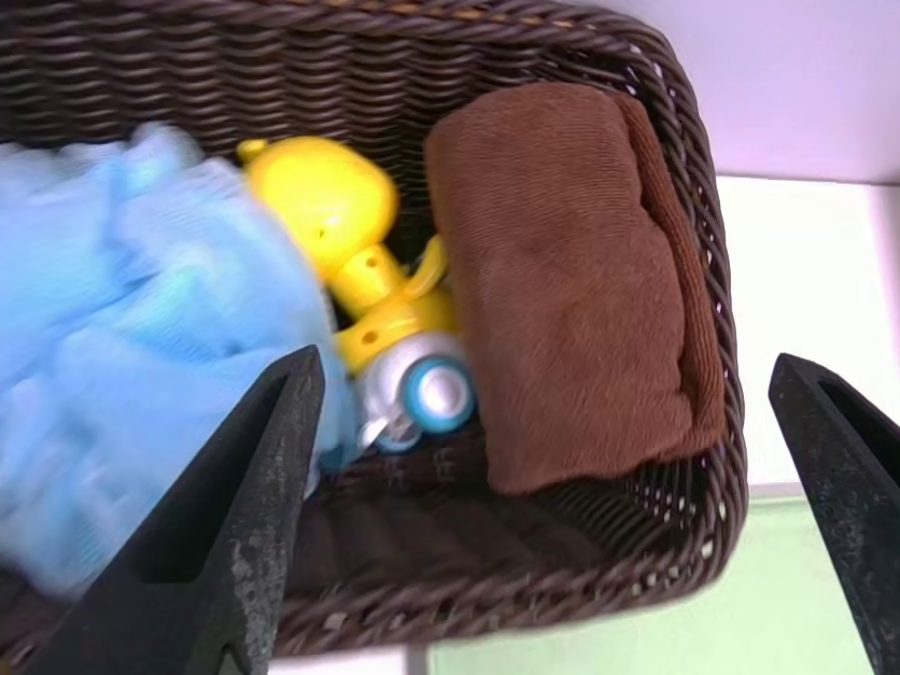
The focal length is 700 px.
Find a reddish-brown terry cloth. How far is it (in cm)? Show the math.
Position in the image: (561, 222)
Edge pixels: (536, 84), (617, 475)
Size in the image = √((617 - 536)² + (475 - 84)²) = 399 px
Real size ≈ 12.9 cm
Depth = focal length × real size / size in the image = 700 × 12.9 / 399 = 22.6 cm
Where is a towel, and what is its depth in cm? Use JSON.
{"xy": [58, 297], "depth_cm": 17.4}
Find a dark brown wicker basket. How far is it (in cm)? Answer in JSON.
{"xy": [436, 561], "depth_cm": 21.5}
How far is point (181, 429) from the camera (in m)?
0.174
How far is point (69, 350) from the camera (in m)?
0.169
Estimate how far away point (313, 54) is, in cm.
22.5
